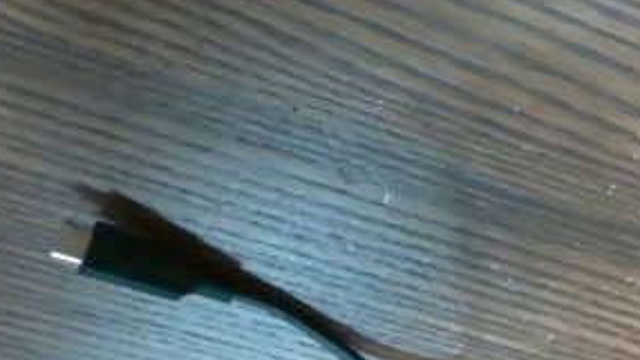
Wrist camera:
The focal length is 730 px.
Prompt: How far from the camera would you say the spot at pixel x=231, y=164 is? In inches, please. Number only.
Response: 6.7

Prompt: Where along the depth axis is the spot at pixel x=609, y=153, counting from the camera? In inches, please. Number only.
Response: 6.4

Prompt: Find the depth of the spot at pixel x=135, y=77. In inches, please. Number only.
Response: 6.4

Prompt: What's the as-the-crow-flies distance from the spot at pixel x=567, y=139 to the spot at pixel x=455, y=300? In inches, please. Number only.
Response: 2.0

